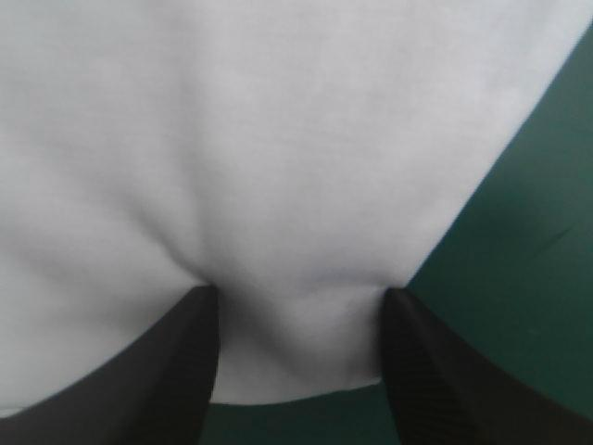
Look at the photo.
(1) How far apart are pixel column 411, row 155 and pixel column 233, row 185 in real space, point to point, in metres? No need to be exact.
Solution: About 0.04m
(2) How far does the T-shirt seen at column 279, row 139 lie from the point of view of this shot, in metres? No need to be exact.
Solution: About 0.10m
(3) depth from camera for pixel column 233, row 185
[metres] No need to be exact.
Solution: About 0.10m
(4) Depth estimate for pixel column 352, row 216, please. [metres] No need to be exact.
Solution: About 0.10m
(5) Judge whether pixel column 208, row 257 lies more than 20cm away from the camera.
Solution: No
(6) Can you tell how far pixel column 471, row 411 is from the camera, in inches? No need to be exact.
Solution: About 3in
